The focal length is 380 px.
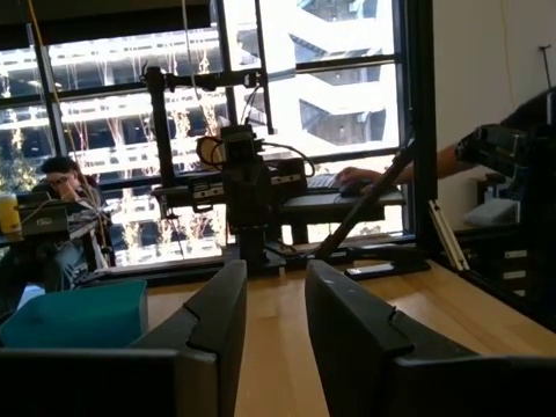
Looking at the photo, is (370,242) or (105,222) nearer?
(370,242)

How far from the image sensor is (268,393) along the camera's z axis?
1.356 feet

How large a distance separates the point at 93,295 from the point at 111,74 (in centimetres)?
312.8

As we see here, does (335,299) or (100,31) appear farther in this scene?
(100,31)

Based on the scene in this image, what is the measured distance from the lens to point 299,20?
3.333 metres

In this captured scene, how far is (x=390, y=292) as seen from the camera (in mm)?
646

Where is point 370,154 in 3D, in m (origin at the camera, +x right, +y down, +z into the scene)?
(0.846, -0.500, 3.580)

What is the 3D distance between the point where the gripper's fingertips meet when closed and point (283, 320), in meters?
0.495

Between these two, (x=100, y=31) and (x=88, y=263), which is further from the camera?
(x=100, y=31)

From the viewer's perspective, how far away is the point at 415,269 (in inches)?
28.56

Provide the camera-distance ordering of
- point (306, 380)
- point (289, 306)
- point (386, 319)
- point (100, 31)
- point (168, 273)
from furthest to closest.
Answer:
1. point (100, 31)
2. point (168, 273)
3. point (289, 306)
4. point (306, 380)
5. point (386, 319)

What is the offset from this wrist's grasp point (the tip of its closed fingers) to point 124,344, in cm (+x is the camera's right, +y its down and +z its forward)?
(-21.4, 17.0, 39.2)

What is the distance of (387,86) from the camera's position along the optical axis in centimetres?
352.1

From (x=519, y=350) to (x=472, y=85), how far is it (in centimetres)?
343.4

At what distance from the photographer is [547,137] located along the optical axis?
0.746m

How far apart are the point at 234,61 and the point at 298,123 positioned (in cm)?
78.7

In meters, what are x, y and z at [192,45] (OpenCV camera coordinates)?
(-0.749, -1.425, 3.236)

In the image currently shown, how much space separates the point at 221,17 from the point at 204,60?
387 millimetres

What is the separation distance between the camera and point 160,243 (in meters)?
3.361

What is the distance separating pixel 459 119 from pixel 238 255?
3.200 meters

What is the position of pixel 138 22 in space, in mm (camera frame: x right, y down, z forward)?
(-1211, -1613, 3155)

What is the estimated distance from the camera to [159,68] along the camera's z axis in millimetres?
1229

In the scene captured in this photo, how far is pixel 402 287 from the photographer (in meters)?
0.665

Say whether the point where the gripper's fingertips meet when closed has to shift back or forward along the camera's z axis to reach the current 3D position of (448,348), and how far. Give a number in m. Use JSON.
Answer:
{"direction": "back", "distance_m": 0.049}

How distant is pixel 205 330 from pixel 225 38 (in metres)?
3.525

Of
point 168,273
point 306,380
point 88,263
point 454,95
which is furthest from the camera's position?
point 454,95

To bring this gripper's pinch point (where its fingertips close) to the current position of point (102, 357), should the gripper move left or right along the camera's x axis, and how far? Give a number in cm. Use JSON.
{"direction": "left", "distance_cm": 1.7}
